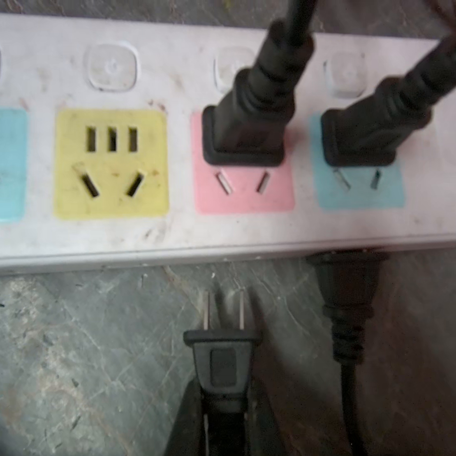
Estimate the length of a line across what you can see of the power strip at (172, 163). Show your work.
True span ≈ 7.9 cm
Edge pixels: (172, 25), (172, 262)
Span in the image = 262 - 25 = 237 px
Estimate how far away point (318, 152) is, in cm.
9.9
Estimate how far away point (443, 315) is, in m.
0.129
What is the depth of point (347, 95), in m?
0.104
